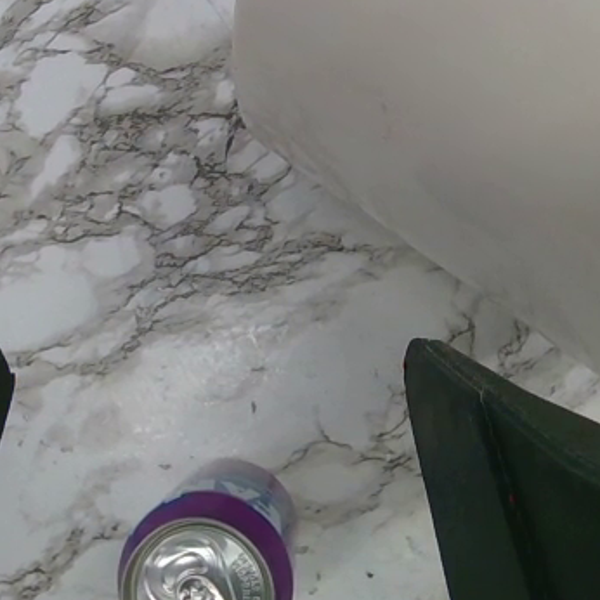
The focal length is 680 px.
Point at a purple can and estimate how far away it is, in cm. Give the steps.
Location: (207, 564)
Edge pixels: (120, 566), (292, 570)
Size in pixels = sqrt((292 - 120)^2 + (570 - 566)^2) = 172 px
Real size ≈ 6.1 cm
Depth = focal length * real size / size in pixels = 680 * 6.1 / 172 = 24.1 cm
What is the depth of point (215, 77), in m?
0.381
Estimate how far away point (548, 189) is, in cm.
16.3
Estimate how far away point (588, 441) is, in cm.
8.7
